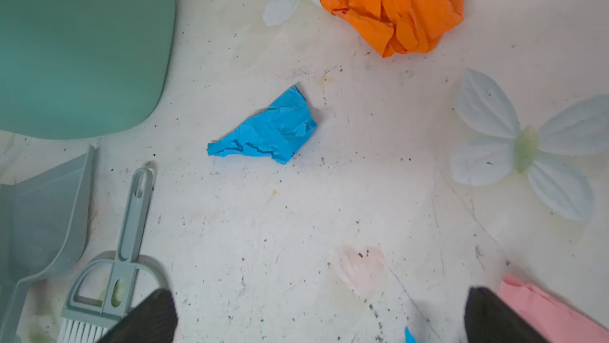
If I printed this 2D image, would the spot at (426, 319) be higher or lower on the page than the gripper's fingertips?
lower
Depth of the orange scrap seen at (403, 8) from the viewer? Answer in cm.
25.8
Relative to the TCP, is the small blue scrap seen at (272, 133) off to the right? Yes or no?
no
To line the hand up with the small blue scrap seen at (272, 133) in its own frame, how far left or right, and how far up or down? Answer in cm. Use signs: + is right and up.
(-3.9, -3.5)
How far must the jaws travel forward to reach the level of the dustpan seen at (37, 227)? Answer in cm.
18.6
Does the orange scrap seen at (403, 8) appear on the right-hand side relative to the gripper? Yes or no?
yes
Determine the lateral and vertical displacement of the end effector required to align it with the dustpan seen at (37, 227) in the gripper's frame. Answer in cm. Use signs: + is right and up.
(-29.4, -14.2)
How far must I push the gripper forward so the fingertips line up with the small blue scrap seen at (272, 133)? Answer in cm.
17.4
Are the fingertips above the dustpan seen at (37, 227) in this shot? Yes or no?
no
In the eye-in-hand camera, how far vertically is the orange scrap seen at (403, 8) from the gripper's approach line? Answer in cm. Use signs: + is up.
+5.7
